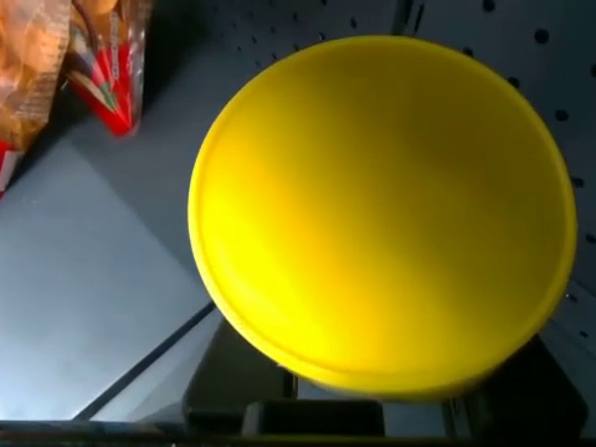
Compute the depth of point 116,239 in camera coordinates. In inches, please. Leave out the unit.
12.0
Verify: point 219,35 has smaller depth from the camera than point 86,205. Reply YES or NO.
NO
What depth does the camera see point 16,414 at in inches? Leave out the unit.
10.0
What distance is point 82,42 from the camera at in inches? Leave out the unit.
11.7
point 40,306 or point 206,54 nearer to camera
point 40,306
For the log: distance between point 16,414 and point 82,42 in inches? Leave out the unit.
9.5
